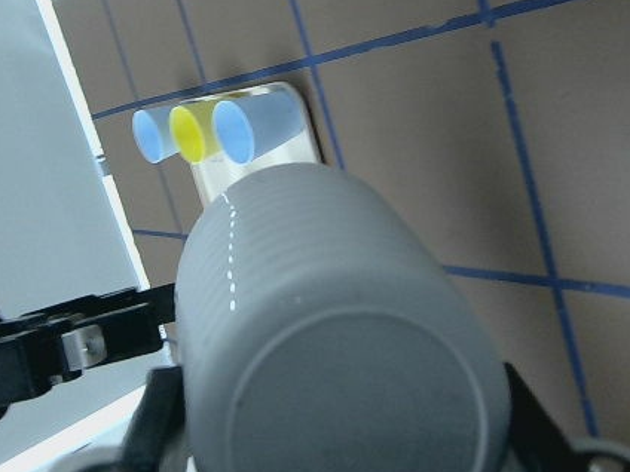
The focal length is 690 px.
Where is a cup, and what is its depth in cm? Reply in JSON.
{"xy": [254, 125], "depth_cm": 75.3}
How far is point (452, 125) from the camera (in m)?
0.636
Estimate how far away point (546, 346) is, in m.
0.629
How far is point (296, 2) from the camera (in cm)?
75.7
